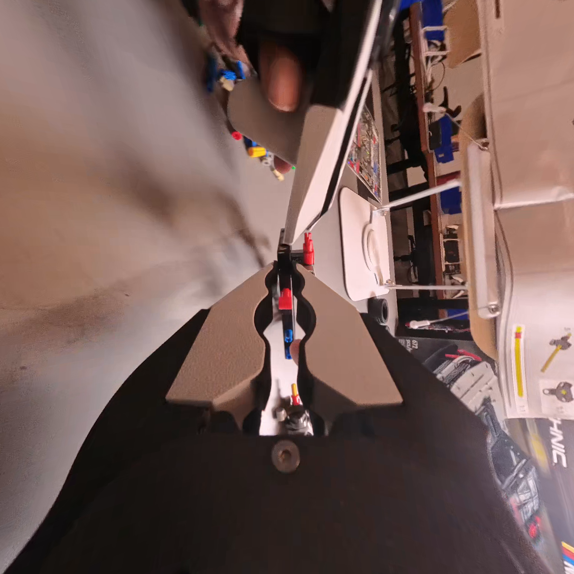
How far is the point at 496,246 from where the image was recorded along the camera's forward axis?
28.2cm

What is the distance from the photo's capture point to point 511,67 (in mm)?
263

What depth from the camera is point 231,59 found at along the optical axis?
0.618 ft

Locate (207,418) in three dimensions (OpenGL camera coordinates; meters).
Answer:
(-0.020, -0.033, -0.061)

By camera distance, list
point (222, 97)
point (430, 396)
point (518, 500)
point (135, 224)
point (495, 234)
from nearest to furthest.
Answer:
point (430, 396), point (135, 224), point (222, 97), point (495, 234), point (518, 500)

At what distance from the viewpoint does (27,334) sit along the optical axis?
97mm

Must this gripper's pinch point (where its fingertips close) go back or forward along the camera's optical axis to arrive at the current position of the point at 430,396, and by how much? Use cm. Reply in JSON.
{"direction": "back", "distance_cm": 8.8}

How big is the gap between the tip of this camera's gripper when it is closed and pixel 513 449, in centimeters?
52.1

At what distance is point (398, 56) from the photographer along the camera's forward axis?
5.109ft

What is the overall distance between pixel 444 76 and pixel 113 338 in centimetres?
413.8

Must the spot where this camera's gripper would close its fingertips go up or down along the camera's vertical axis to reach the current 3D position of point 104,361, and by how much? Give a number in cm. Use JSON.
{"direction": "down", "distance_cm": 5.1}

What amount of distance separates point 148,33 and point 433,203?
1.62 metres

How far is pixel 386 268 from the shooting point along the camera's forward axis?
1.633ft

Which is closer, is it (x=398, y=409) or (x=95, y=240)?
(x=398, y=409)

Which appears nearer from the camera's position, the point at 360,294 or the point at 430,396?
the point at 430,396

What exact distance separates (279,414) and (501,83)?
0.42 meters

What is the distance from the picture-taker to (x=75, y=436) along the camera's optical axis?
10.7 centimetres

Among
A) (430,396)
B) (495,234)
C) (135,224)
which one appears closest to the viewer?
(430,396)

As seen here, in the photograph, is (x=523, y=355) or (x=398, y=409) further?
(x=523, y=355)

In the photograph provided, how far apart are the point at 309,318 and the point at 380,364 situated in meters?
0.03

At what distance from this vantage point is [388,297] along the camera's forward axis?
518 millimetres

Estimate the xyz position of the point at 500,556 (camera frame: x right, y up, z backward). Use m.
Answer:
(0.034, -0.043, -0.038)

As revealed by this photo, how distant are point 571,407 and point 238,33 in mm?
468

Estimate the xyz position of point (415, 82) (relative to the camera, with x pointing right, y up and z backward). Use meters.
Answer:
(0.806, 1.283, -1.515)

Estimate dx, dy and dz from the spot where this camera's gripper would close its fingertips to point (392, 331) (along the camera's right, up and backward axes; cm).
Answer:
(23.2, -11.3, -37.7)

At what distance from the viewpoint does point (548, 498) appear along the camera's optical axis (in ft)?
1.19

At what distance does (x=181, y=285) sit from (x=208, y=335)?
0.08m
